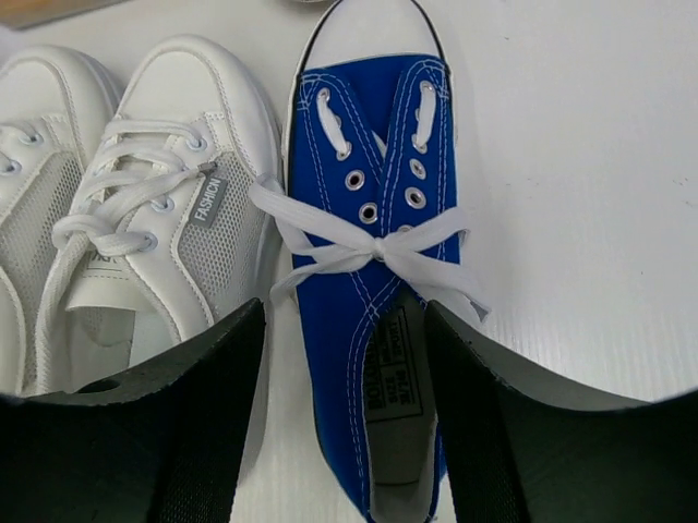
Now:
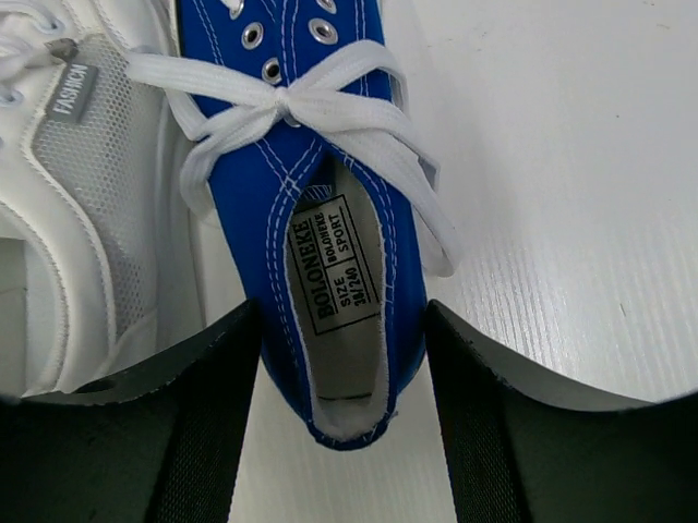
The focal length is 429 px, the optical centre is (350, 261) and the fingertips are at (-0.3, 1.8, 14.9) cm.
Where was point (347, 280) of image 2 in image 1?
[396, 380]
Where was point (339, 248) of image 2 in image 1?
[394, 352]
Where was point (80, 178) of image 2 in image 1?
[205, 270]
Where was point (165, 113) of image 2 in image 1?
[268, 217]
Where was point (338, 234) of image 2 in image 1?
[394, 340]
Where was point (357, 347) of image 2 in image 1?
[399, 439]
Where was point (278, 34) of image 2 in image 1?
[381, 195]
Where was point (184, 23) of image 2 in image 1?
[296, 156]
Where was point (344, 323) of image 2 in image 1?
[389, 416]
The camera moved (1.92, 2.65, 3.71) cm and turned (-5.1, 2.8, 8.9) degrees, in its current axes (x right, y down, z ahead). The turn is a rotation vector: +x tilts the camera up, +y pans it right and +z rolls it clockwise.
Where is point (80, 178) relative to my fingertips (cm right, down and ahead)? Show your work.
In image 1: (205, 270)
Lens distortion: small
Without the rotation = (205, 270) rotated by (5.1, -2.8, -8.9) degrees = (182, 256)
Shift in x = 182 - 80 = 102 px
Pixels from centre = 182 - 350 = -168 px
Depth = (focal length * move right - pixels from centre * move ahead) / shift = (429 * 1.92 - (-168) * 3.71) / 102 = (823.68 - (-623.28)) / 102 = 1446.96 / 102 = 14.2 cm
Right of the camera ~ -9.1 cm
Down from the camera ~ -2.8 cm
Offset = (right, down, depth) - fingertips = (-9.1, -2.8, 14.2) - (-0.3, 1.8, 14.9) = (-8.8, -4.6, -0.7) cm
Between the fingers? no
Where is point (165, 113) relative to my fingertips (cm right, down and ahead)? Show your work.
In image 1: (268, 217)
Lens distortion: small
Without the rotation = (268, 217) rotated by (5.1, -2.8, -8.9) degrees = (236, 193)
Shift in y = 193 - 113 = 80 px
Pixels from centre = 193 - 261 = -68 px
Depth = (focal length * move down - pixels from centre * move ahead) / shift = (429 * 2.65 - (-68) * 3.71) / 80 = (1136.85 - (-252.28)) / 80 = 1389.13 / 80 = 17.4 cm
Right of the camera = (x - centre x) * depth / focal length = (165 - 350) * 17.4 / 429 = -7.5 cm
Down from the camera = (y - centre y) * depth / focal length = (113 - 261) * 17.4 / 429 = -6.0 cm
Offset = (right, down, depth) - fingertips = (-7.5, -6.0, 17.4) - (-0.3, 1.8, 14.9) = (-7.2, -7.8, 2.5) cm
Between the fingers? no
